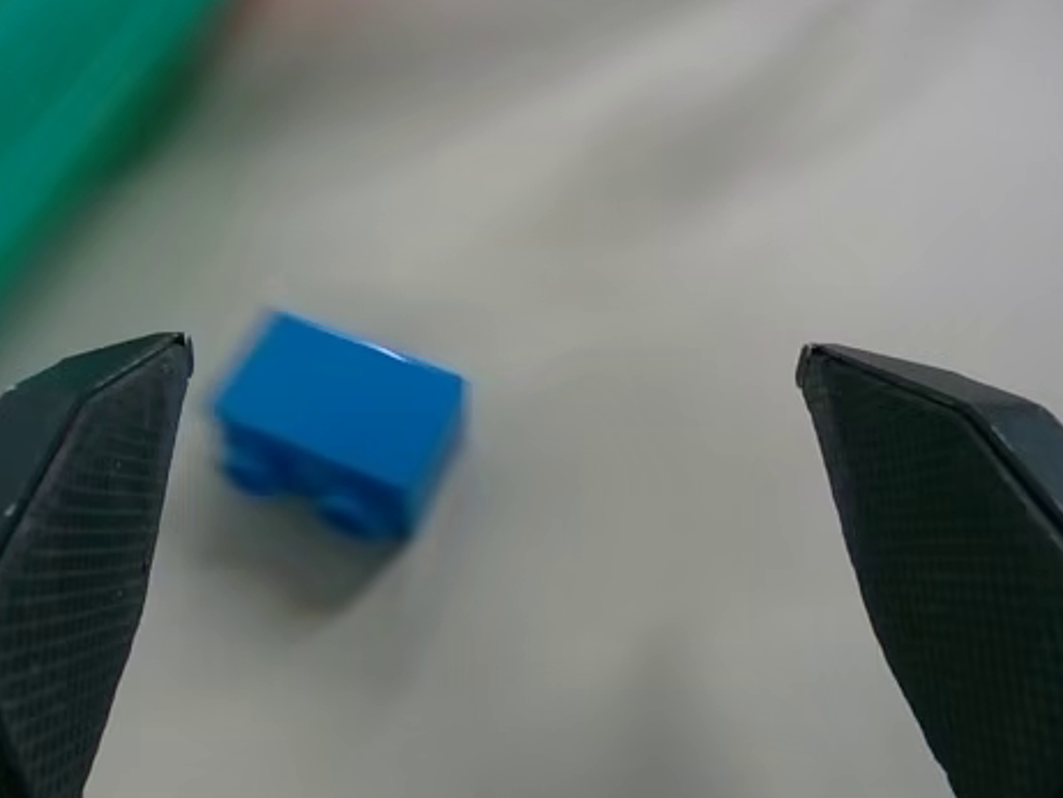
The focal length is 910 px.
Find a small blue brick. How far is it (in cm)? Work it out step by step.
Location: (335, 420)
Edges: (303, 497), (368, 345)
Size in the image = sqrt((368 - 303)**2 + (497 - 345)**2) = 165 px
Physical size ~ 2.4 cm
Distance = focal length * physical size / size in the image = 910 * 2.4 / 165 = 13.2 cm
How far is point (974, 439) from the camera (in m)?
0.07
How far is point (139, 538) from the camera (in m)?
0.08
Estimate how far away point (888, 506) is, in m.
0.08
